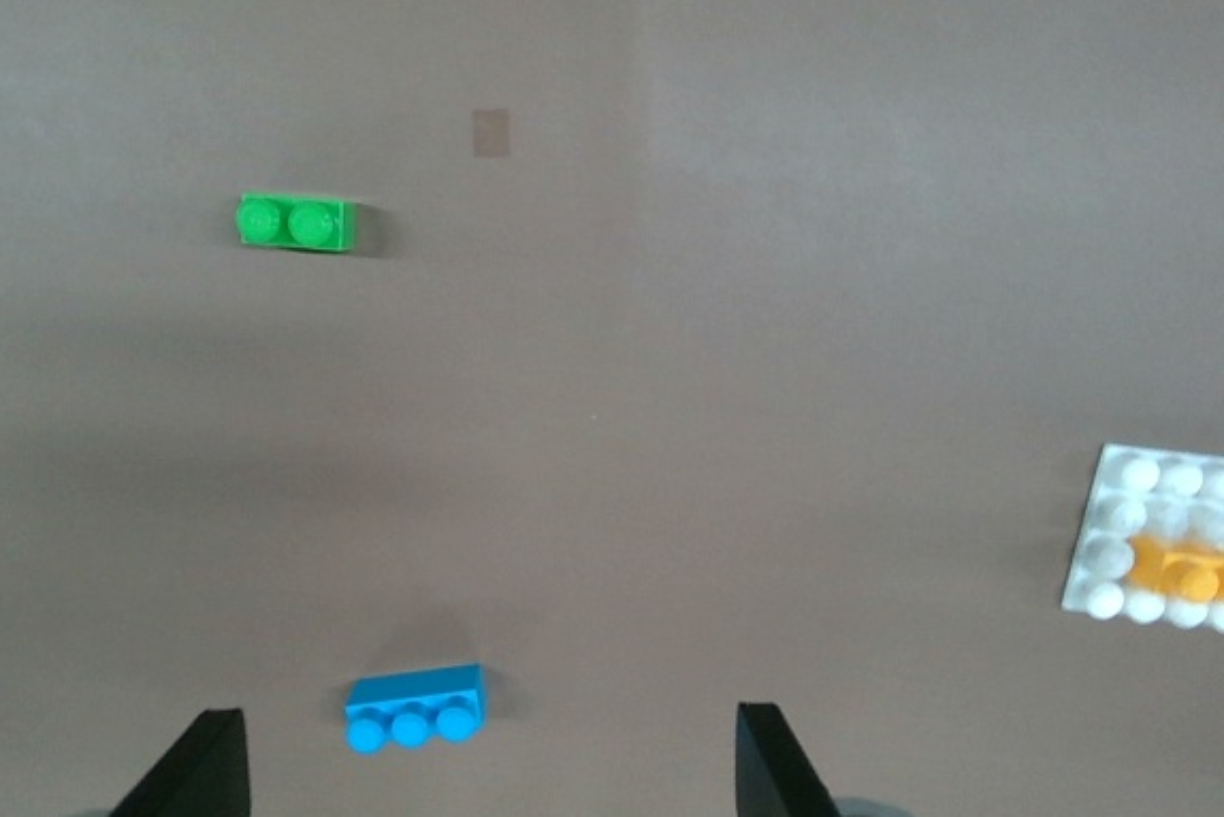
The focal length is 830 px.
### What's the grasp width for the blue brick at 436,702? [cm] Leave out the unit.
5.6

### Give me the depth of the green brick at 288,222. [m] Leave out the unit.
0.512

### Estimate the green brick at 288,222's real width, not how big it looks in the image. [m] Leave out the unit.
0.032

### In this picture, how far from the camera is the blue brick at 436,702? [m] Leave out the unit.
0.586

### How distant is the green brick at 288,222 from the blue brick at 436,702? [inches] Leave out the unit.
13.5

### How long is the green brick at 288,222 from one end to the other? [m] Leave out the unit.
0.072

